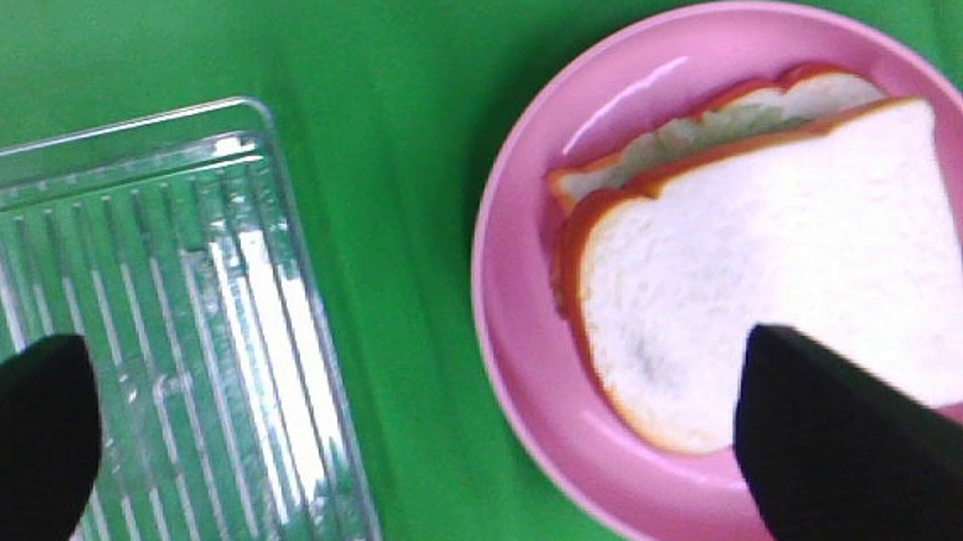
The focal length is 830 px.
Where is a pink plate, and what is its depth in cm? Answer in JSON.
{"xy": [685, 509], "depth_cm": 31.8}
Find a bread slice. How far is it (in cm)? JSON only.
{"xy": [811, 90], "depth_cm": 31.2}
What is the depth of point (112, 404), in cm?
32.4
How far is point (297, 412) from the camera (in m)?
0.328
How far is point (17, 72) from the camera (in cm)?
32.0
